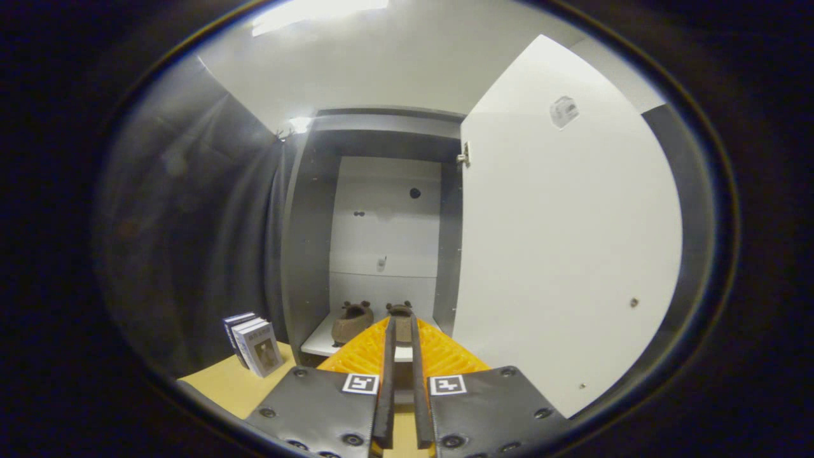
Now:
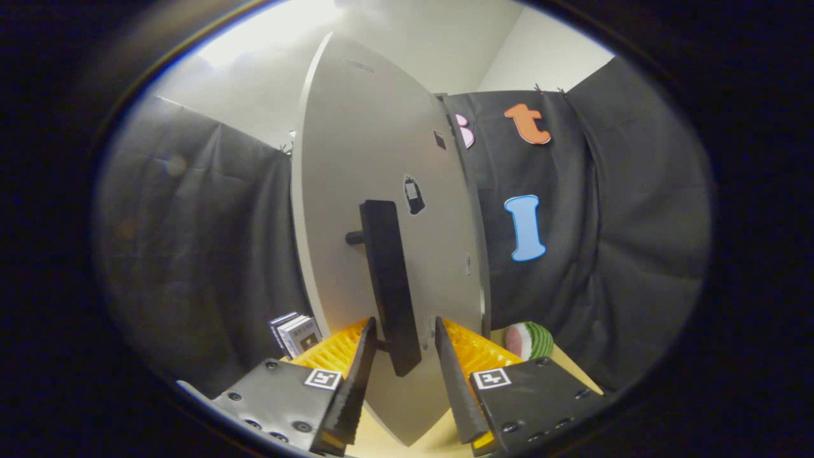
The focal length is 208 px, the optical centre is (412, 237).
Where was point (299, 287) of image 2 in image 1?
[260, 286]
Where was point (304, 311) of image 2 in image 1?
[262, 314]
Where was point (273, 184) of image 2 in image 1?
[258, 169]
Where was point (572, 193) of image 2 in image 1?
hidden
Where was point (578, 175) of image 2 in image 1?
hidden
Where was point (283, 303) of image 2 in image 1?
[241, 301]
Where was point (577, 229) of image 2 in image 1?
hidden
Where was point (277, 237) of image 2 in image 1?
[248, 228]
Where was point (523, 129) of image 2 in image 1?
hidden
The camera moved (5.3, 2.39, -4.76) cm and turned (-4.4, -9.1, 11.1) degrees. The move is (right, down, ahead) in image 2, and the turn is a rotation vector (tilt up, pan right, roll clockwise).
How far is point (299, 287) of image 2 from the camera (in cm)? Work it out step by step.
In image 1: (260, 286)
Lens distortion: too large to triangulate
Depth by eye: about 98.0 cm
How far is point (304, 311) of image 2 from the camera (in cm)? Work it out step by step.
In image 1: (262, 314)
Lens distortion: too large to triangulate
Depth by eye: about 95.8 cm
